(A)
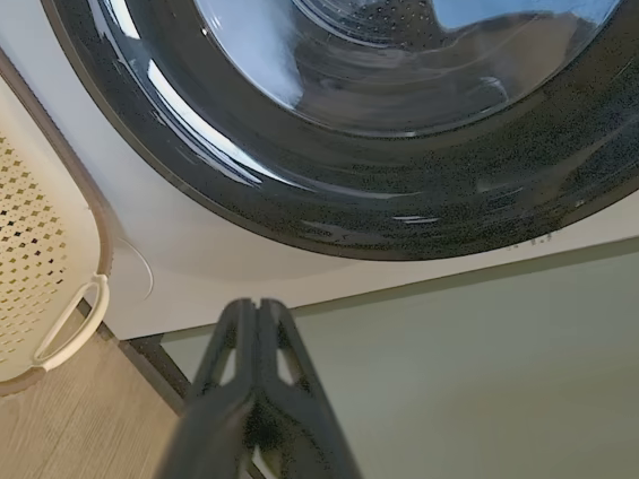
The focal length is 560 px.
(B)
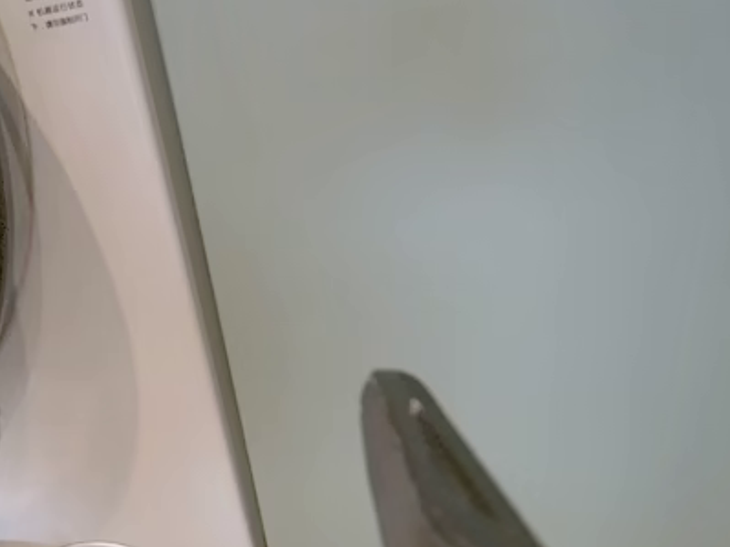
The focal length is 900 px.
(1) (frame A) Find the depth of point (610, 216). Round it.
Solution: ~18 inches
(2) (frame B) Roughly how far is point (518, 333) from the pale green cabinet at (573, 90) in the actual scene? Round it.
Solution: ~5 inches
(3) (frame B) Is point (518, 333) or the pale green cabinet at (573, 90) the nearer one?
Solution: the pale green cabinet at (573, 90)
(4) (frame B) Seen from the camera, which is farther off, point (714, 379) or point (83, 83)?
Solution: point (714, 379)
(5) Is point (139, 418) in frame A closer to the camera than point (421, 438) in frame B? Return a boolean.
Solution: false
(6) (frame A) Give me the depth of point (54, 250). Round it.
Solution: ~20 inches
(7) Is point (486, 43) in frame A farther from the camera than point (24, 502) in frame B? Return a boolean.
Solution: false
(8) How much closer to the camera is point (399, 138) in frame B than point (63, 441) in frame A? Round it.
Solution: 5 inches
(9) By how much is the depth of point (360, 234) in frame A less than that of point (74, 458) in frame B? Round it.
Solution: 4 inches
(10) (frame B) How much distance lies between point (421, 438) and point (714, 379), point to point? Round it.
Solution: ~19 inches
